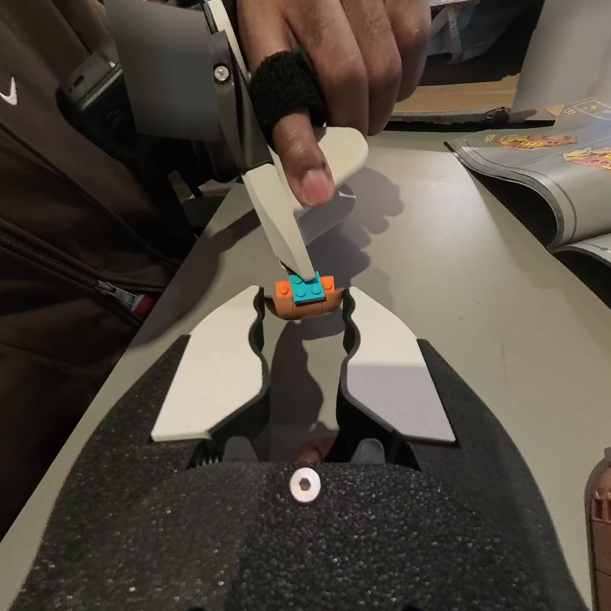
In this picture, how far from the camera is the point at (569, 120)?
around 23.6 centimeters

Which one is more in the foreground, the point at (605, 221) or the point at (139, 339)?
the point at (605, 221)

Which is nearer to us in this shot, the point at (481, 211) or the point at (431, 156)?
the point at (481, 211)

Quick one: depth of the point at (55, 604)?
around 3.7 centimeters

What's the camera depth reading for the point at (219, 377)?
around 7.6 centimeters

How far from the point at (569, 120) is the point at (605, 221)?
around 15.3 centimeters

